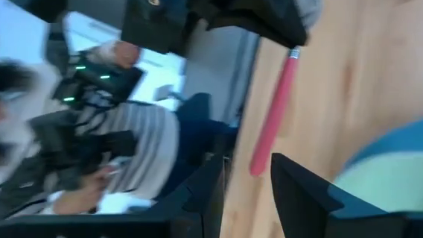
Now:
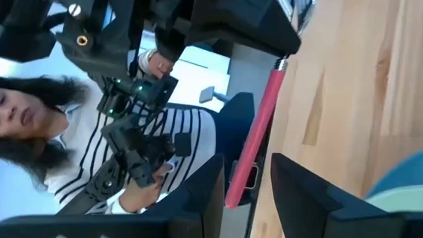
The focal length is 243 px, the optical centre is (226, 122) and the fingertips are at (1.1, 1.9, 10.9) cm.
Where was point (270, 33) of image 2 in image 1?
[288, 25]
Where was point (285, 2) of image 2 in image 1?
[304, 0]
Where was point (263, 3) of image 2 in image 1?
out of view
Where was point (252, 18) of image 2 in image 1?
[278, 9]
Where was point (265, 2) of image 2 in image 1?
out of view
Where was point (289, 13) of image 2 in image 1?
[305, 9]
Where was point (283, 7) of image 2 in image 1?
[300, 4]
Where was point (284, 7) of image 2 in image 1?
[301, 4]
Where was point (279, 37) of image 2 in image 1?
[294, 30]
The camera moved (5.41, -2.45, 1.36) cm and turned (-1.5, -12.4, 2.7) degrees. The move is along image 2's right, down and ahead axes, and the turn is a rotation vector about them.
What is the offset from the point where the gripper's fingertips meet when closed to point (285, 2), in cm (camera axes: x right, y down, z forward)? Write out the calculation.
Same point in image 1: (304, 0)
Lens distortion: small
Without the rotation = (304, 0) rotated by (1.5, 12.4, -2.7) degrees = (362, -26)
Parallax in x = 362 - 285 = 77 px
Pixels from centre = 362 - 226 = 136 px
Depth = (focal length * move right - pixels from centre * move ahead) / parallax = (243 * 5.41 - 136 * 1.36) / 77 = (1314.63 - 184.96) / 77 = 1129.67 / 77 = 14.7 cm
Right of the camera = (x - centre x) * depth / focal length = (285 - 226) * 14.7 / 243 = 3.6 cm
Down from the camera = (y - centre y) * depth / focal length = (2 - 122) * 14.7 / 243 = -7.3 cm
Offset = (right, down, depth) - fingertips = (3.6, -7.3, 14.7) - (1.1, 1.9, 10.9) = (2.5, -9.2, 3.8) cm
Would the fingertips close on that exact spot? no
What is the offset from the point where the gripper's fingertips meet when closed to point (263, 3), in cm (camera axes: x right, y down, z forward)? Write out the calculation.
Same point in image 1: out of view, so can't triangulate
Depth ≈ 13.8 cm
Right of the camera = (x - centre x) * depth / focal length = (263 - 226) * 13.8 / 243 = 2.1 cm
Down from the camera = (y - centre y) * depth / focal length = (3 - 122) * 13.8 / 243 = -6.8 cm
Offset = (right, down, depth) - fingertips = (2.1, -6.8, 13.8) - (1.1, 1.9, 10.9) = (1.0, -8.7, 2.9) cm
Would the fingertips close on that exact spot? no
